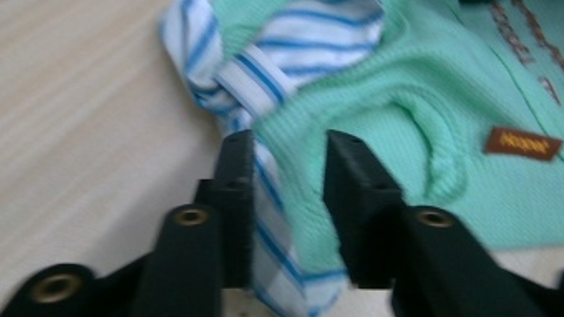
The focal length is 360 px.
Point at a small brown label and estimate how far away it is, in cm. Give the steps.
Pixel: (508, 141)
Opposite edges: (489, 139), (560, 149)
Apparent size = sqrt((560 - 489)^2 + (149 - 139)^2) = 72 px
True size ≈ 3.0 cm
Depth = focal length * true size / apparent size = 360 * 3.0 / 72 = 15.0 cm
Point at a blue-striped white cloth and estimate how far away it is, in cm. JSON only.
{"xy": [319, 35], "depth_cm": 13.0}
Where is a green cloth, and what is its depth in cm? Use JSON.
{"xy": [445, 85], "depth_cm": 16.2}
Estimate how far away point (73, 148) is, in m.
0.146
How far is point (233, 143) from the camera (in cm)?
9.5
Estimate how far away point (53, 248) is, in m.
0.131
